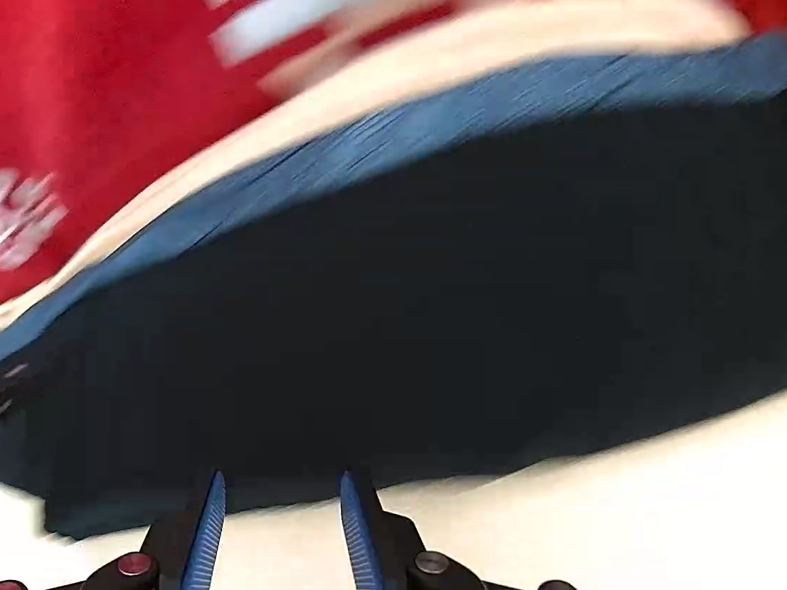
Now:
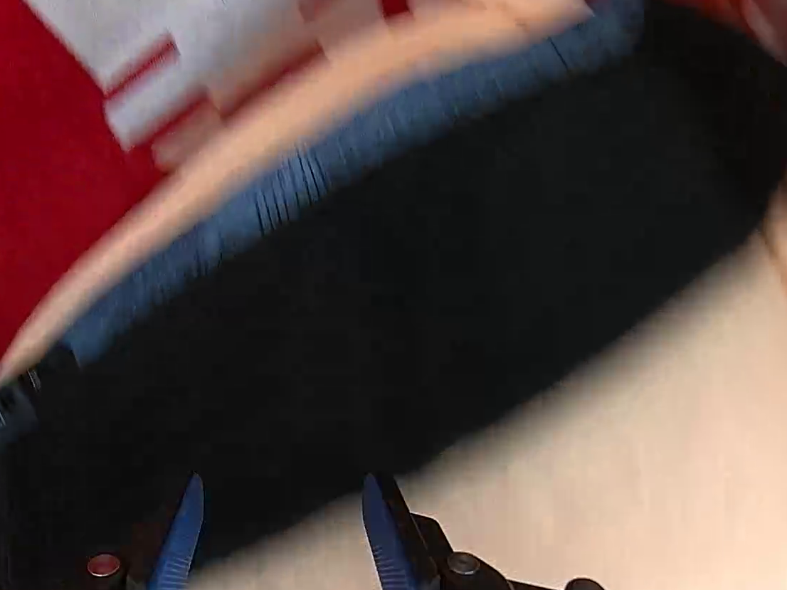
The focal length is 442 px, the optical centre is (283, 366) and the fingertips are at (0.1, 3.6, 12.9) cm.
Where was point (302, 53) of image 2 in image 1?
[433, 9]
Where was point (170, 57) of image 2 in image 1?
out of view
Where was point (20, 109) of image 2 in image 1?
[121, 15]
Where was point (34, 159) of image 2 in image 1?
[133, 64]
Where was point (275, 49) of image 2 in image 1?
out of view
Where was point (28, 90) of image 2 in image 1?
out of view
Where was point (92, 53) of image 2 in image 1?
out of view
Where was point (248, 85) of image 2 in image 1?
[371, 30]
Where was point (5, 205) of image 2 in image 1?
[100, 103]
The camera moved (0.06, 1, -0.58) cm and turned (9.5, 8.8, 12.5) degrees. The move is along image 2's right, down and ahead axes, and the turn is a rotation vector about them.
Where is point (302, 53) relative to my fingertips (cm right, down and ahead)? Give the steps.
Same point in image 1: (433, 9)
Lens distortion: too large to triangulate
Estimated depth ≈ 18.3 cm
Right of the camera ≈ 0.9 cm
Down from the camera ≈ -15.9 cm
From the fingertips = (right, down, depth) - fingertips = (0.9, -15.9, 18.3) - (0.1, 3.6, 12.9) = (0.8, -19.5, 5.4) cm
Is that point where the fingertips would close? no
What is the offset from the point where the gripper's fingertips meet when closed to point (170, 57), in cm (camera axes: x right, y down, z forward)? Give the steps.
Same point in image 1: out of view, so can't triangulate
Estimated depth ≈ 16.9 cm
Right of the camera ≈ -5.5 cm
Down from the camera ≈ -14.9 cm
From the fingertips = (right, down, depth) - fingertips = (-5.5, -14.9, 16.9) - (0.1, 3.6, 12.9) = (-5.6, -18.5, 4.0) cm
Is that point where the fingertips would close? no
